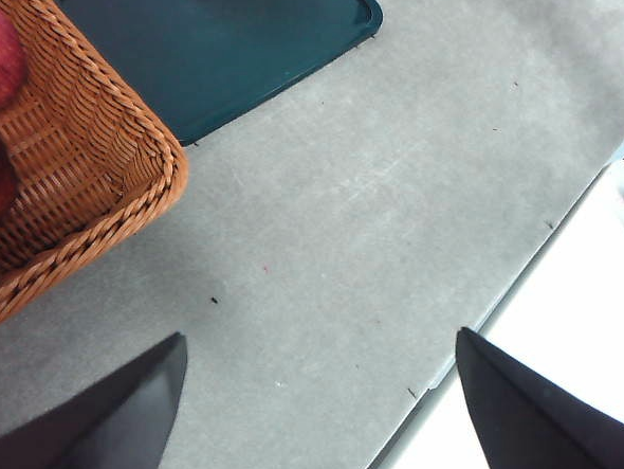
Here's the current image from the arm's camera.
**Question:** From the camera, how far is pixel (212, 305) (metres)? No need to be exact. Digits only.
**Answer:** 0.33

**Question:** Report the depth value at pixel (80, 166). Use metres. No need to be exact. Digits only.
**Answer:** 0.33

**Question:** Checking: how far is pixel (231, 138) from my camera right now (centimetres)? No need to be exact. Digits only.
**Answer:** 38

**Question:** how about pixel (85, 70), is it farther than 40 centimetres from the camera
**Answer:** No

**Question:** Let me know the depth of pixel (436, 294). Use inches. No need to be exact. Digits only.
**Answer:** 15

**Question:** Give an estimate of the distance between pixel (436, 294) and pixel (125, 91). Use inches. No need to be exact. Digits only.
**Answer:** 11

